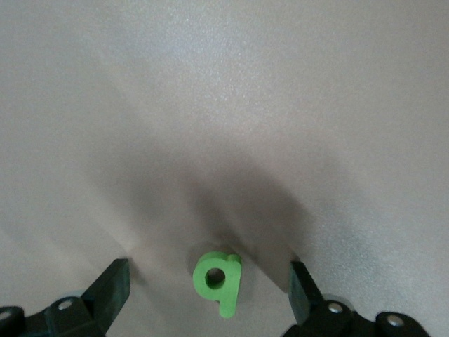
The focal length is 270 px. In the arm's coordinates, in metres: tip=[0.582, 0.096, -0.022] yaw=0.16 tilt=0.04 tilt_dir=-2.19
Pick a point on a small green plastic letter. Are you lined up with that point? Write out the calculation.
Small green plastic letter: pixel (223, 291)
Going straight down, the gripper lands at: (209, 274)
Offset right in the picture: about 0.010 m
Offset up in the picture: about 0.004 m
Picture right, in the arm's axes = (cos(yaw), sin(yaw)) = (cos(0.16), sin(0.16)) = (0.987, 0.159)
Picture up, in the arm's axes = (-sin(yaw), cos(yaw)) = (-0.159, 0.987)
Move = offset right * picture right + offset up * picture up = 0.010 * (0.987, 0.159) + 0.004 * (-0.159, 0.987) = (0.009, 0.006) m
New position = tip + move = (0.582, 0.096) + (0.009, 0.006) = (0.591, 0.102) m
Distance to move = sqrt(0.009^2 + 0.006^2) = 0.011 m
Lined up (within 0.02 m)? 0.011 < 0.02, so yes
